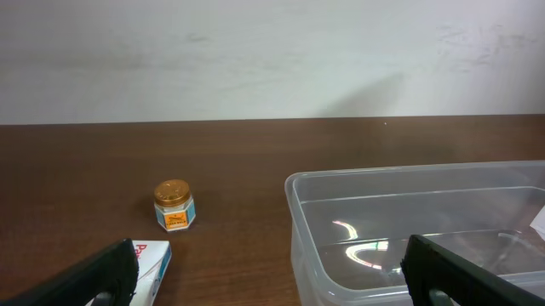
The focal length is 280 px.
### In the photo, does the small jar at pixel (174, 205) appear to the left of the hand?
yes

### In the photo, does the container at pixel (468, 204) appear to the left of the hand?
no

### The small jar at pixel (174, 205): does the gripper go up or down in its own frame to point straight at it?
down

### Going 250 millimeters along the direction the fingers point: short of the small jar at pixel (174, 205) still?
no

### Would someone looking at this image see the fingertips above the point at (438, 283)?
yes

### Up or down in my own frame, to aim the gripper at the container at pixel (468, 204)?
down

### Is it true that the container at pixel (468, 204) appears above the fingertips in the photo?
yes

